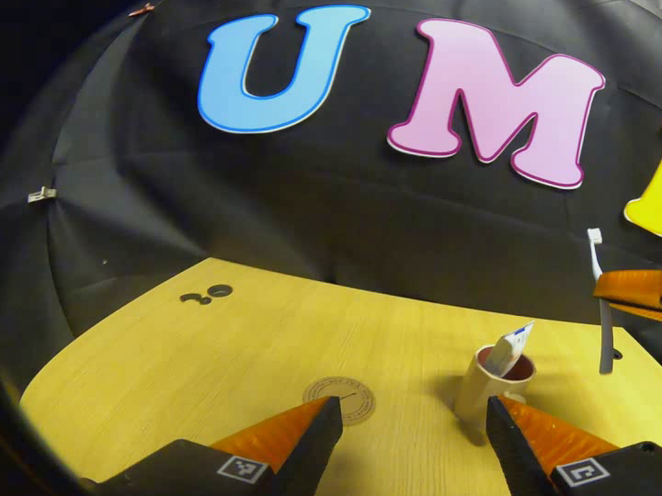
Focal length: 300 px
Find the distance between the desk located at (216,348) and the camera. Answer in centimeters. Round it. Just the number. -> 41
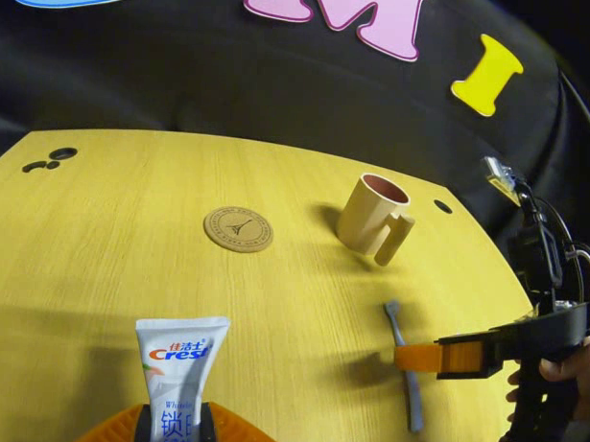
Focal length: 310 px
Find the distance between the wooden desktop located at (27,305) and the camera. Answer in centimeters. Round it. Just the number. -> 19
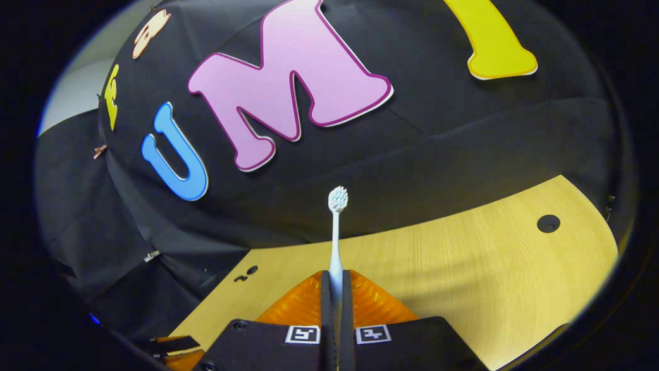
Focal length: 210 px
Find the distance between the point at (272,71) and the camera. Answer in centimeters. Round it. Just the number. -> 29
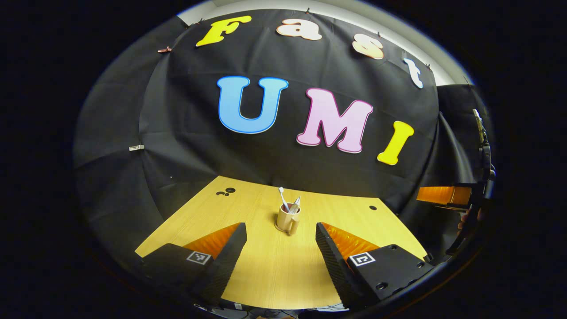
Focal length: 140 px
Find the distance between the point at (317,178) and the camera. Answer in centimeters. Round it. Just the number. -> 76
